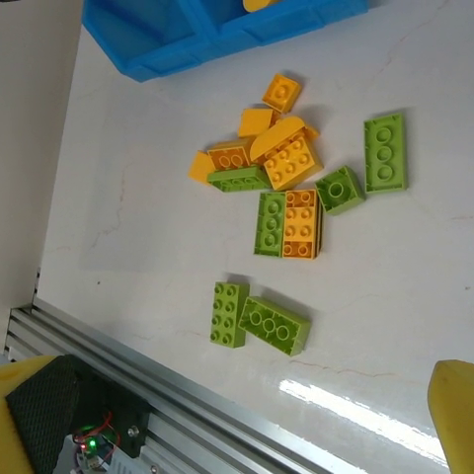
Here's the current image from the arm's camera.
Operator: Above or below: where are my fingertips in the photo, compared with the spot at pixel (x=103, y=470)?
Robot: Above
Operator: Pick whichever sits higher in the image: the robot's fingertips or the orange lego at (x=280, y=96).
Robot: The orange lego at (x=280, y=96)
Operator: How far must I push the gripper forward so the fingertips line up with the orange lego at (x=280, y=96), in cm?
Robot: 34.7 cm
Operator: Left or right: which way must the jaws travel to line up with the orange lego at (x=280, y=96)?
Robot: Right
